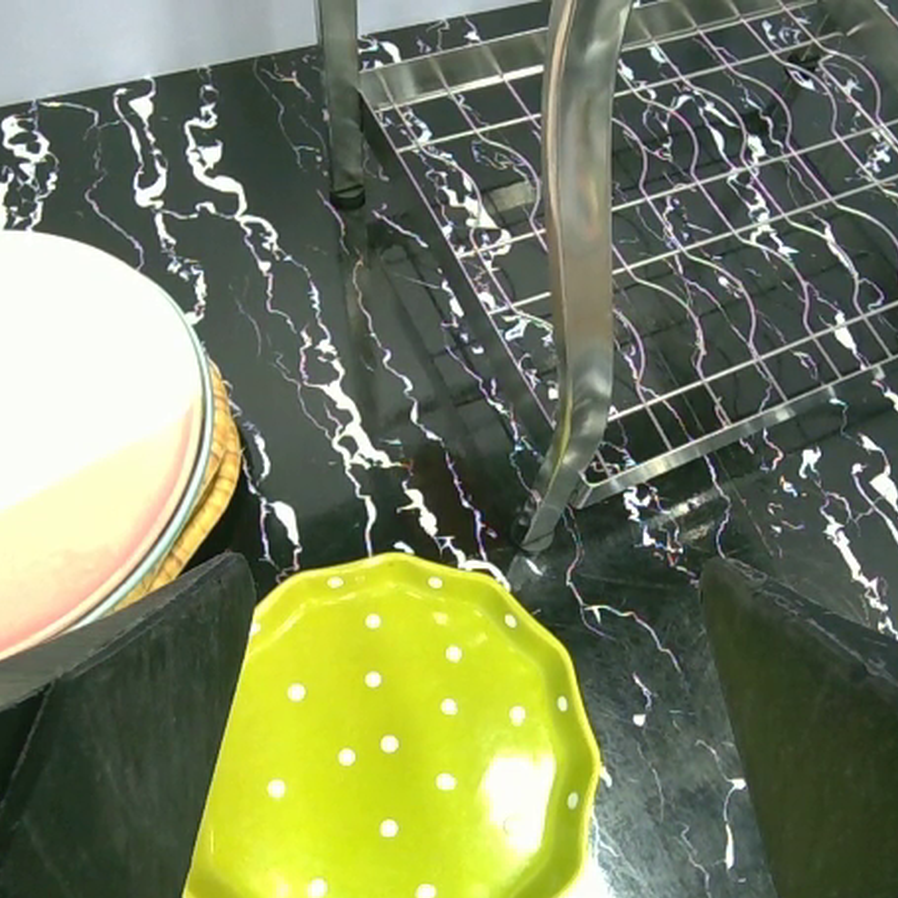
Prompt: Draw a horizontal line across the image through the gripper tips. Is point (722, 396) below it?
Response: no

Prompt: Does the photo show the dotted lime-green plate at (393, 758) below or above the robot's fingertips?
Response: below

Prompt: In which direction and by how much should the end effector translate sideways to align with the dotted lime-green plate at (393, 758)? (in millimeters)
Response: left: 45 millimeters

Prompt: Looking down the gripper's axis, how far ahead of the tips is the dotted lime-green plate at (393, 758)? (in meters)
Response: about 0.052 meters

